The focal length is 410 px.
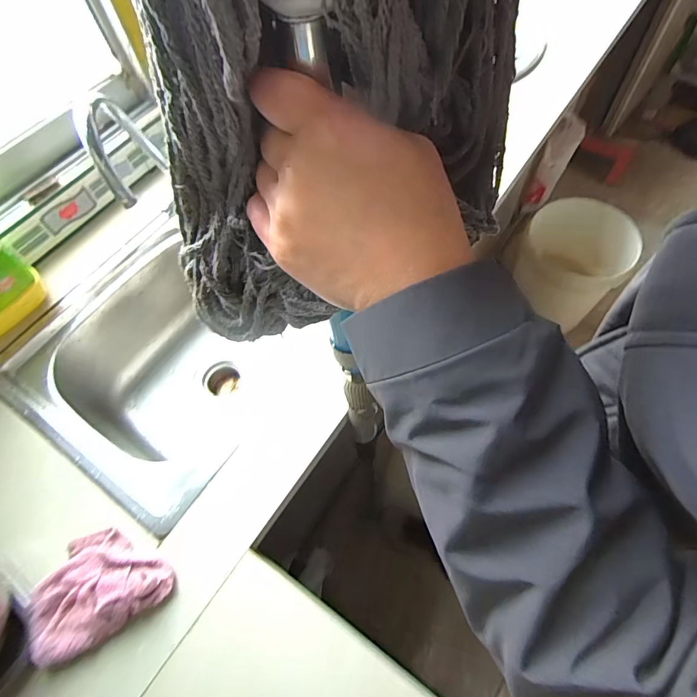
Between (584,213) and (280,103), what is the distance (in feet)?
4.262

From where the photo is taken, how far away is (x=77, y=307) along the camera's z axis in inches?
26.35

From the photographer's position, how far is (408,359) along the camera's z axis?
183 mm

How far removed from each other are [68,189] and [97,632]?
2.092 ft

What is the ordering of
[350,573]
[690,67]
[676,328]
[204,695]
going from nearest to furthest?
[676,328] → [204,695] → [350,573] → [690,67]

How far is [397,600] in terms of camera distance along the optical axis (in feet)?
3.302

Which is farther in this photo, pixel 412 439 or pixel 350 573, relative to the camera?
pixel 350 573

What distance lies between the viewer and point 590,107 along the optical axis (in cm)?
188.4

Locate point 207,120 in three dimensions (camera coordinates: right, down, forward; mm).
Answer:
(-64, -104, 188)

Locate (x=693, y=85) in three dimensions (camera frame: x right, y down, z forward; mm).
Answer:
(1520, -1163, 1822)

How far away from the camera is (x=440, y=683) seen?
85.0 centimetres

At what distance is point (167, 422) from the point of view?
752 millimetres

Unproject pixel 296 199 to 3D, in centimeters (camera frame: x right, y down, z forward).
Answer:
(-2.3, -6.7, 18.6)

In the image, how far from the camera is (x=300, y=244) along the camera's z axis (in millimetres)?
198

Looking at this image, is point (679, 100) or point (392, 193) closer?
point (392, 193)

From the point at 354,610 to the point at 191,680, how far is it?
56.9 cm

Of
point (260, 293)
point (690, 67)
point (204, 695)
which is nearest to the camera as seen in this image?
point (260, 293)

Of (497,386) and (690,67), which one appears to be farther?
(690,67)

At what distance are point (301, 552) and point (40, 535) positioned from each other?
59.8cm

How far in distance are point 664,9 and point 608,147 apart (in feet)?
1.876

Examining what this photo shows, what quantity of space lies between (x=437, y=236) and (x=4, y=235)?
721mm

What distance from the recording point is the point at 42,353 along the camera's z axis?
64.2cm

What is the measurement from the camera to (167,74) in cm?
17.2
